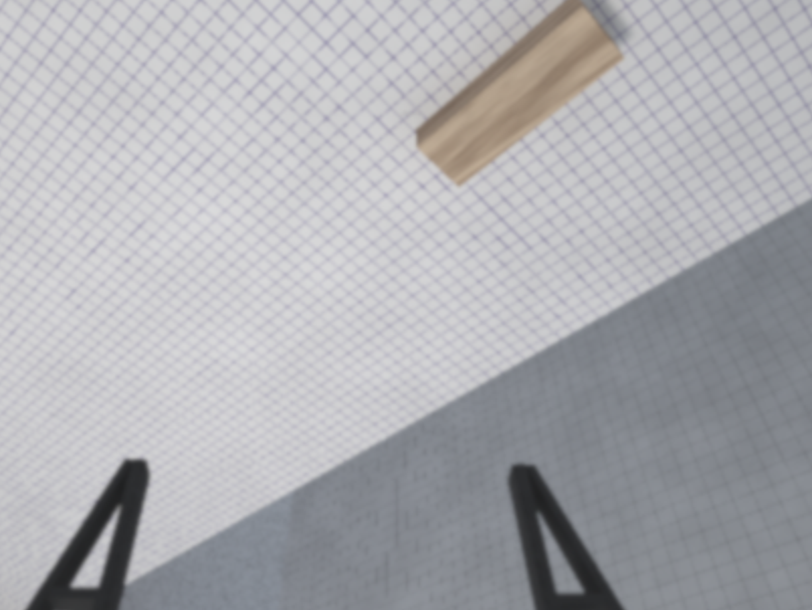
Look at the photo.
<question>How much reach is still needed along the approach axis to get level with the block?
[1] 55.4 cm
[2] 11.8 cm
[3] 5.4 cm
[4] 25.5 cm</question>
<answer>[4]</answer>
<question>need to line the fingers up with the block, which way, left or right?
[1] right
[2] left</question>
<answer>[1]</answer>
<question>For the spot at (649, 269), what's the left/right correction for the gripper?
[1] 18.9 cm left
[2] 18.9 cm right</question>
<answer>[2]</answer>
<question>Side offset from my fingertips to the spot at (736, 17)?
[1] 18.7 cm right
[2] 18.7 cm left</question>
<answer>[1]</answer>
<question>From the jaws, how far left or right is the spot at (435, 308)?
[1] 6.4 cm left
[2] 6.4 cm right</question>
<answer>[2]</answer>
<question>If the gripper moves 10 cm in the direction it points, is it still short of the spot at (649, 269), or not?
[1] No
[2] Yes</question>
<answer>[2]</answer>
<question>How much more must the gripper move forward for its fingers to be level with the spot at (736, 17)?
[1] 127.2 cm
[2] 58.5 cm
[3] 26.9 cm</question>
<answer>[3]</answer>
